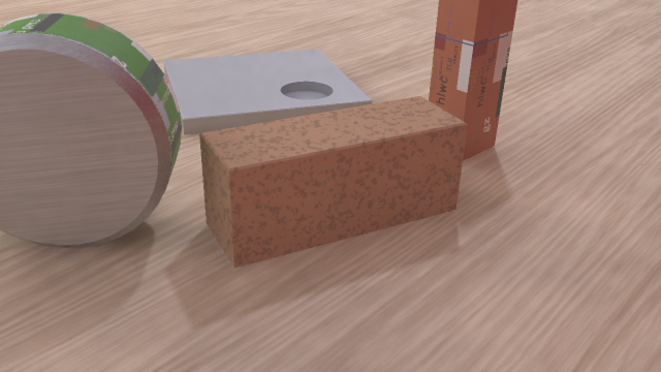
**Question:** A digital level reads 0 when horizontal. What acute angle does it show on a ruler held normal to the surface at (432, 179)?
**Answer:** 0 degrees.

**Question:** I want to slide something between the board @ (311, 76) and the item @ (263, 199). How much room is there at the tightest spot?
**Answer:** 78 mm.

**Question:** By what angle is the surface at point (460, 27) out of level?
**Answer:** 90 degrees.

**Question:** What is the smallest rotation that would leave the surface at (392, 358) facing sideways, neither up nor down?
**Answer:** 90 degrees.

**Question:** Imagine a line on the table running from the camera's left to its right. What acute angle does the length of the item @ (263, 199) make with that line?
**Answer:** 27 degrees.

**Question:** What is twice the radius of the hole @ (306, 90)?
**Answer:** 32 mm.

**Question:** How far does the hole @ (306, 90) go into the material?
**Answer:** 5 mm.

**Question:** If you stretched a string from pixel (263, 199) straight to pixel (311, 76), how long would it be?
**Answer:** 188 mm.

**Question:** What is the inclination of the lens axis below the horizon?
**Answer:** 29 degrees.

